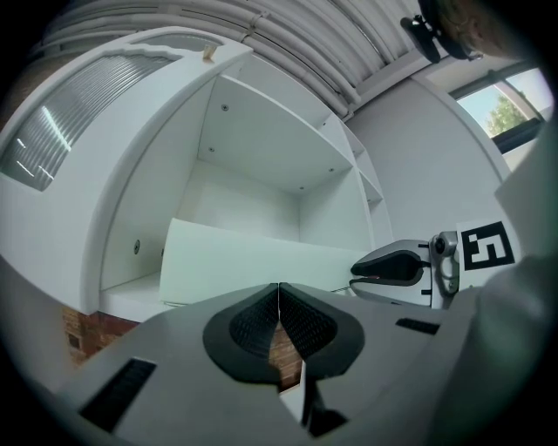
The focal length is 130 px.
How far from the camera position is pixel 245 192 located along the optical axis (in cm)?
39.2

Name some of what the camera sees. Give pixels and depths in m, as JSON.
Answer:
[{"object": "board", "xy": [254, 260], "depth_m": 0.105}]

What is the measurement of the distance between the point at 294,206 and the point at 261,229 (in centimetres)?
17.2

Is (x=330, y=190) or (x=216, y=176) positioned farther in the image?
(x=330, y=190)

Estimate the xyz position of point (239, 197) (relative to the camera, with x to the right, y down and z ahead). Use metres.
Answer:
(-0.117, -0.072, 0.377)

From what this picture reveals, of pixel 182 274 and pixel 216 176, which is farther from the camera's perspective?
pixel 216 176

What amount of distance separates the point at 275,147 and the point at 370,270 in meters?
0.323

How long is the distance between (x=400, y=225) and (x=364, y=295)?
33.53 inches

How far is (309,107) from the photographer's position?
1.418ft

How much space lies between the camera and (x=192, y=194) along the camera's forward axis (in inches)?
11.87

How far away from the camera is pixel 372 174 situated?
1.804ft

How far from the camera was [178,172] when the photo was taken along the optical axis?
19.1cm

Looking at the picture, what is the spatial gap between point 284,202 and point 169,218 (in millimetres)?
355

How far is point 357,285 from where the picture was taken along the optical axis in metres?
0.141

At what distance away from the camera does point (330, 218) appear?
1.236ft

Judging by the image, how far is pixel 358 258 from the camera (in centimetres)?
20.3

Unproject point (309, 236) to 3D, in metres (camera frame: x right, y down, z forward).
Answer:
(0.105, 0.051, 0.431)

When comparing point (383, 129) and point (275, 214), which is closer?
point (275, 214)
